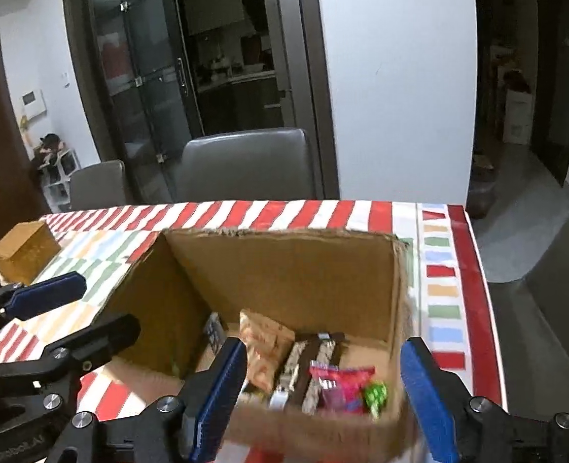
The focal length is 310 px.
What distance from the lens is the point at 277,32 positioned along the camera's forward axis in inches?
51.84

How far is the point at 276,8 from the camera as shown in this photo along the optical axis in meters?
1.239

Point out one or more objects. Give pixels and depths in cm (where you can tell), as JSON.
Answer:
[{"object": "open cardboard box", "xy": [289, 274], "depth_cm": 28.4}, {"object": "tan bag", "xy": [266, 345], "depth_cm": 29.9}, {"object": "small woven box", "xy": [25, 249]}]

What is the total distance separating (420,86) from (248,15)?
9.373ft

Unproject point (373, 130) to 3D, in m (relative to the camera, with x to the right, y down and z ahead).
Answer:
(0.356, -0.424, 1.211)

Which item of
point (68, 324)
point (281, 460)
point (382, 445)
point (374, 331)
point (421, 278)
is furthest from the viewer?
point (68, 324)

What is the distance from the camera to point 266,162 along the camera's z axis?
730mm

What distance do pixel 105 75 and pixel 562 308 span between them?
235.2cm

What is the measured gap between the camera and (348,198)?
1.438m

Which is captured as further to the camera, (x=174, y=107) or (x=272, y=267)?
(x=174, y=107)

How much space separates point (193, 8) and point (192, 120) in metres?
2.532

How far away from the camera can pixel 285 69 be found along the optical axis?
1423 mm

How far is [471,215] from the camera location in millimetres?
1622

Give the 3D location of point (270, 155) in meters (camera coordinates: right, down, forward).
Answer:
(-0.035, -0.179, 0.725)

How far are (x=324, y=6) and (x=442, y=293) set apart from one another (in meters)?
1.130

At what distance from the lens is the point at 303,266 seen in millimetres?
271

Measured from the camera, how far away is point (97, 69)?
1540mm

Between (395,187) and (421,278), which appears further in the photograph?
(395,187)
